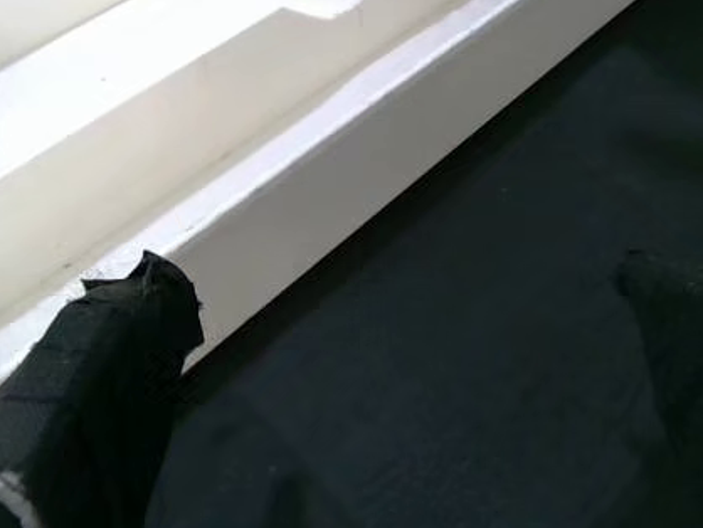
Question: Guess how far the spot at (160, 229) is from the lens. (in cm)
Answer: approx. 17.6 cm

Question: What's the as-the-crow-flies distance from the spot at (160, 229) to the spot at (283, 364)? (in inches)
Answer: approx. 2.0 in

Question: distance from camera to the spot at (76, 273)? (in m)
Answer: approx. 0.170 m

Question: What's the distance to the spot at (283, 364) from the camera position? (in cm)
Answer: approx. 15.1 cm

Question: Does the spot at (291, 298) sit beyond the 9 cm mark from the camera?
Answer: yes

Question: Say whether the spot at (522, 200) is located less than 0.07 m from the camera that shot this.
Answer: no

